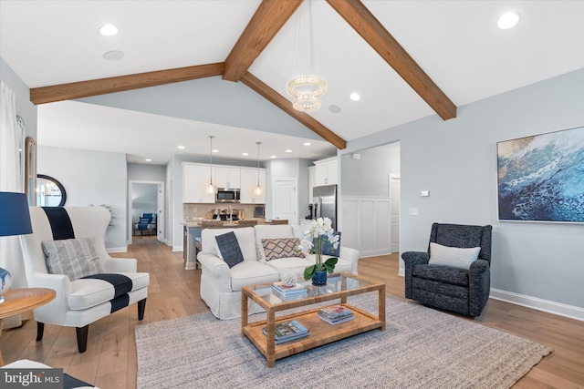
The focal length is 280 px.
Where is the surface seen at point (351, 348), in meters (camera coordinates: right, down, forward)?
(0.49, 1.28, 2.34)

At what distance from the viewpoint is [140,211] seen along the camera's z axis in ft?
38.7

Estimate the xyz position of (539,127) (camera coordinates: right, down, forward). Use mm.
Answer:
(2875, -784, 3273)

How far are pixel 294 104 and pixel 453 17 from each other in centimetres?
184

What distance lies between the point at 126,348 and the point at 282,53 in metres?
4.01

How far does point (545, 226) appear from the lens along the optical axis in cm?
324

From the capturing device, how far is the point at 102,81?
3785 millimetres

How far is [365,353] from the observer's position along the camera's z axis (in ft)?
7.39

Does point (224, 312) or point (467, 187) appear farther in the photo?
point (467, 187)

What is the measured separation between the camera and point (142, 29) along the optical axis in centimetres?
293

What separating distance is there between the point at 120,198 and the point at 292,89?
6209 millimetres

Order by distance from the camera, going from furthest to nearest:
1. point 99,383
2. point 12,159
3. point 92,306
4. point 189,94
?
point 189,94 > point 12,159 > point 92,306 > point 99,383

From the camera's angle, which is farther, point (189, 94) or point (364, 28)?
point (189, 94)

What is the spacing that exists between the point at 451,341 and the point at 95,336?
3196mm

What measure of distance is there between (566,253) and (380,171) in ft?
13.6

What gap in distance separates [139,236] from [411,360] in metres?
11.0

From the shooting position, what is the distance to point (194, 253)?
17.5 feet

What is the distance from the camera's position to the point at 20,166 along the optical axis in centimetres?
325

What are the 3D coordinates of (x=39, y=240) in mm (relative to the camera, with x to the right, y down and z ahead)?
(-2309, 426, 2582)

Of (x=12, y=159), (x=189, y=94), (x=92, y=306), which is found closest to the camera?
(x=92, y=306)

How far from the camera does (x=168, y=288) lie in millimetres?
4059

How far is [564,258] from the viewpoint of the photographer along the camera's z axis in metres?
3.10

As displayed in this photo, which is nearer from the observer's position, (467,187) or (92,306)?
(92,306)
